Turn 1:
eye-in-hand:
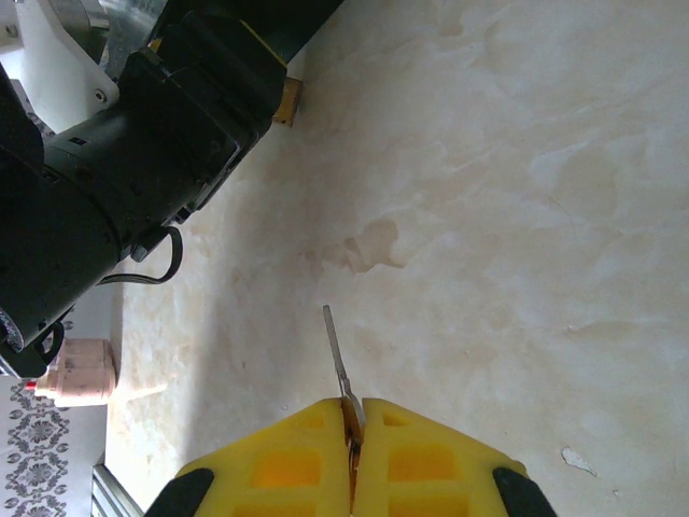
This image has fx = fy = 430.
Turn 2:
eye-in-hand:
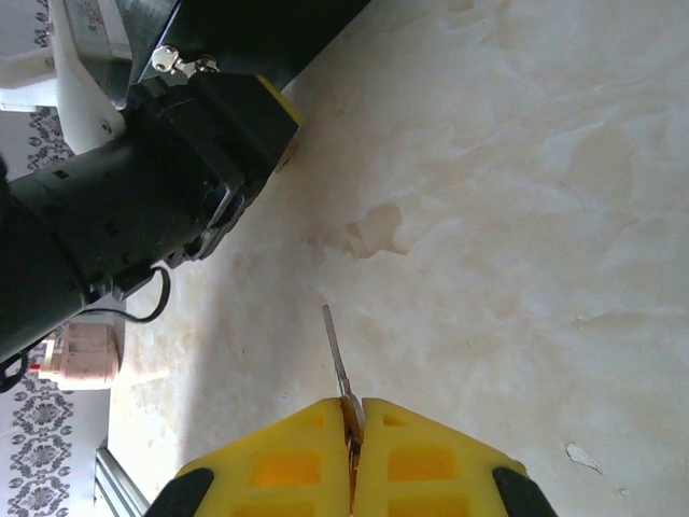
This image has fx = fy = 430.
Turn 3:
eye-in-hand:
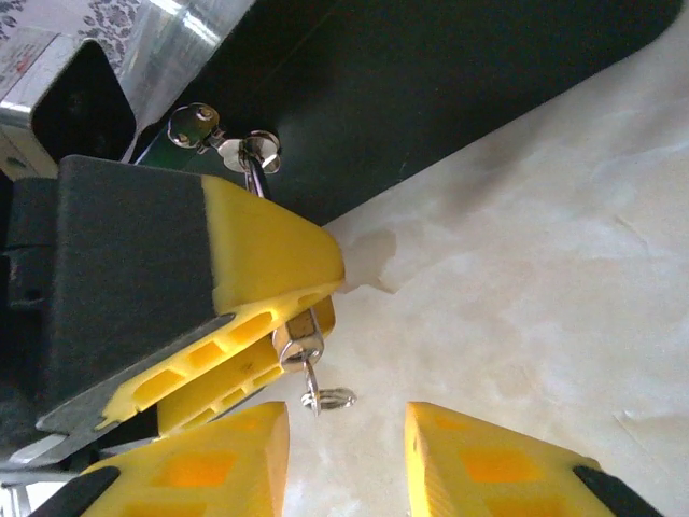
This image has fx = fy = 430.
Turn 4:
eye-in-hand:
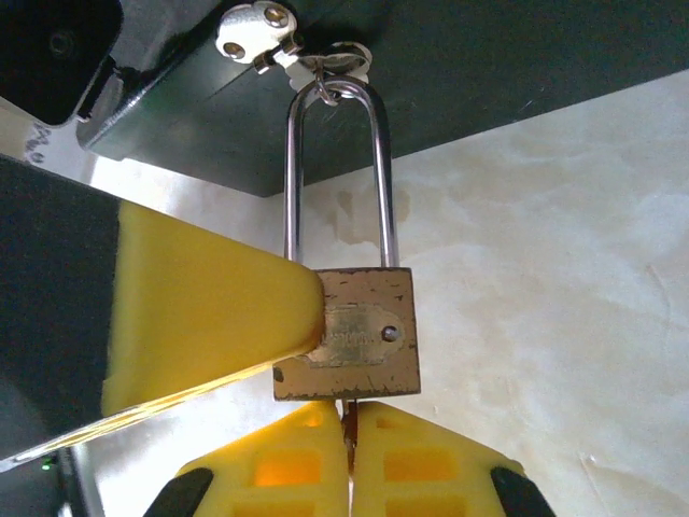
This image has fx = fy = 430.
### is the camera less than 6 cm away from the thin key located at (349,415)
no

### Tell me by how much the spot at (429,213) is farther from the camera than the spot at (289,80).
3.0 cm

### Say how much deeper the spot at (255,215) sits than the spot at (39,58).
11.8 cm

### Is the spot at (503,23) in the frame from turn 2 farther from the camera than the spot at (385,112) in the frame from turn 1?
no

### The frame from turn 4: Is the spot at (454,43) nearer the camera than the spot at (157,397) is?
no

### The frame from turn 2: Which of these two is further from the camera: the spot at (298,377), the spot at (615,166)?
the spot at (298,377)

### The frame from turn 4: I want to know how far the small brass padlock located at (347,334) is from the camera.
8.4 cm

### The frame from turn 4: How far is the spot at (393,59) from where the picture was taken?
10.4 cm

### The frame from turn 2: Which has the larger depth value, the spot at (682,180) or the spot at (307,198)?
the spot at (307,198)

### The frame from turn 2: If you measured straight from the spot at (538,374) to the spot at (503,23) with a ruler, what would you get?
13.9 cm

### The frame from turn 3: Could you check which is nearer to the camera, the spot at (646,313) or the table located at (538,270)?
the spot at (646,313)

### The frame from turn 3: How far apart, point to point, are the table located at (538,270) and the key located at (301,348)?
7.0 cm

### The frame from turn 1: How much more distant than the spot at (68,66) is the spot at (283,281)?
9.4 cm

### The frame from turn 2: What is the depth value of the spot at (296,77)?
27.9 cm

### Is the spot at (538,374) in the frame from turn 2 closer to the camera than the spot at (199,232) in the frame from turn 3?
no

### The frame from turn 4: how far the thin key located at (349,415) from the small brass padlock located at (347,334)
1.6 cm

